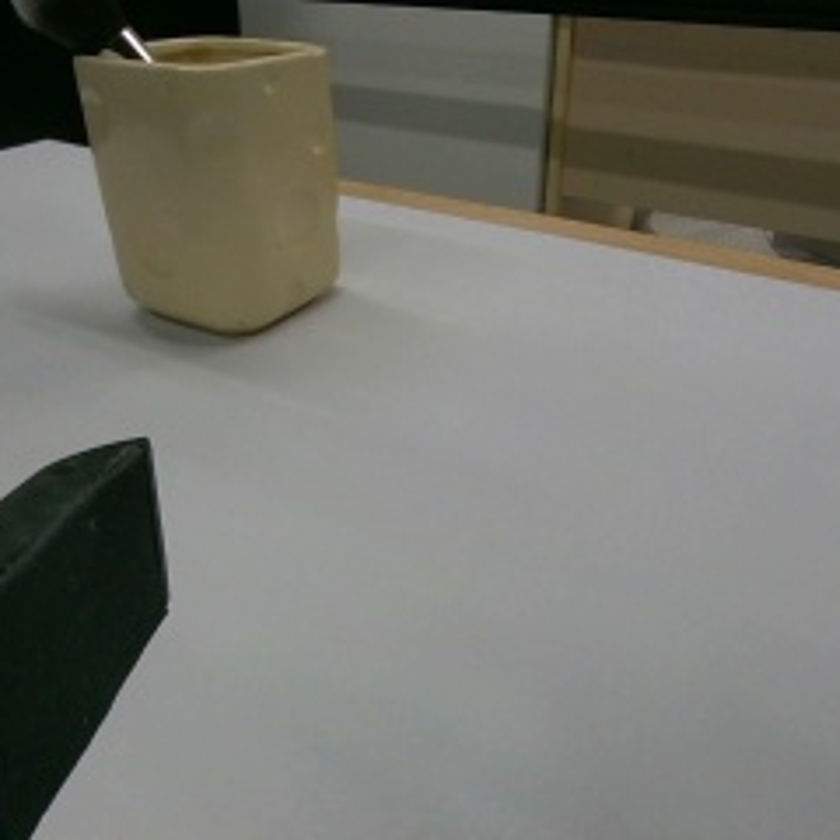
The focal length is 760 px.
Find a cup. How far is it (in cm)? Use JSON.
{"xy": [211, 124], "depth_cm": 27.8}
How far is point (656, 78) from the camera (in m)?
1.346
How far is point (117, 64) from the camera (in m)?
0.279
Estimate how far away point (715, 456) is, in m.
0.259
